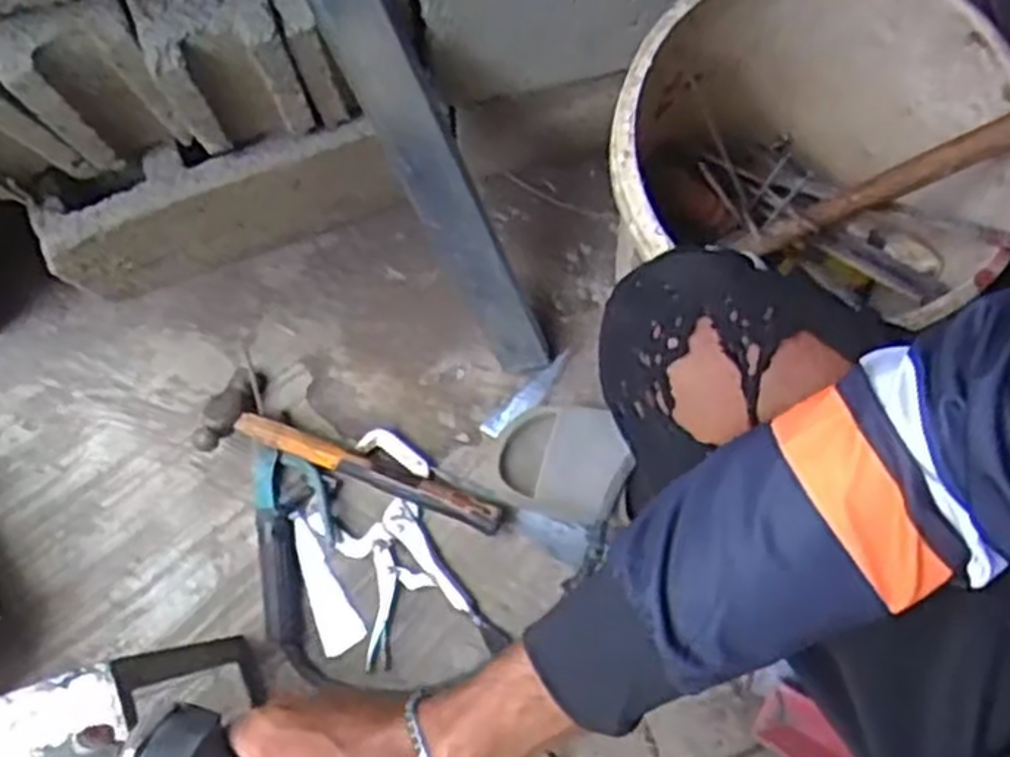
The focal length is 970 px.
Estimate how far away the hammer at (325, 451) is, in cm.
95.8
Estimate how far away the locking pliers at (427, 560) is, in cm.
98.3
